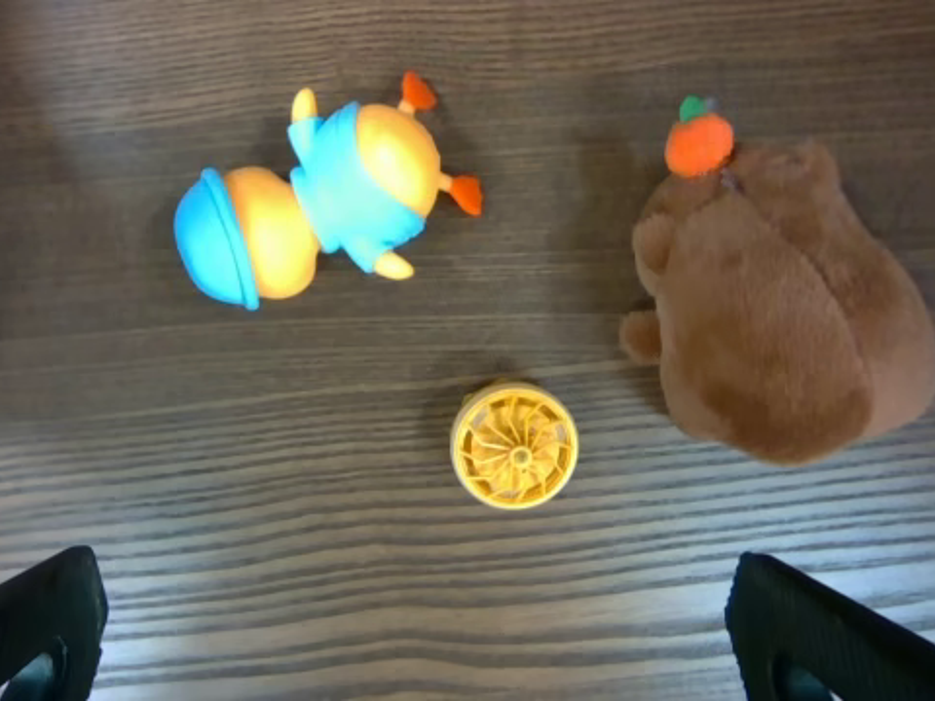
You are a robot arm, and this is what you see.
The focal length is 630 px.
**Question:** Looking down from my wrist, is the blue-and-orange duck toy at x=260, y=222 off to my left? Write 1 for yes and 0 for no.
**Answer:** 1

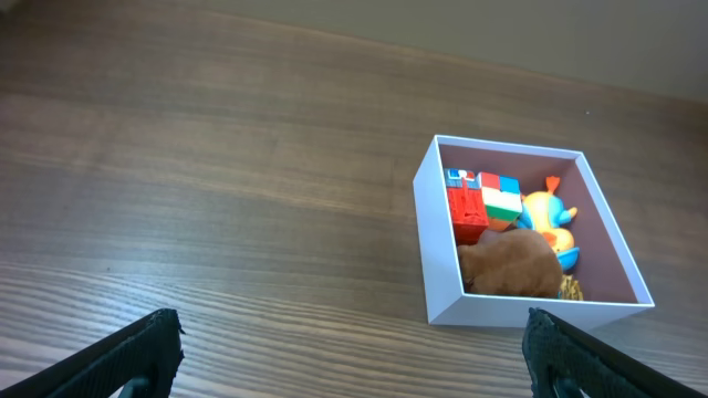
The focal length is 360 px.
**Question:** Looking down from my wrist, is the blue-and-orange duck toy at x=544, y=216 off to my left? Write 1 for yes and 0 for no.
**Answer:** 0

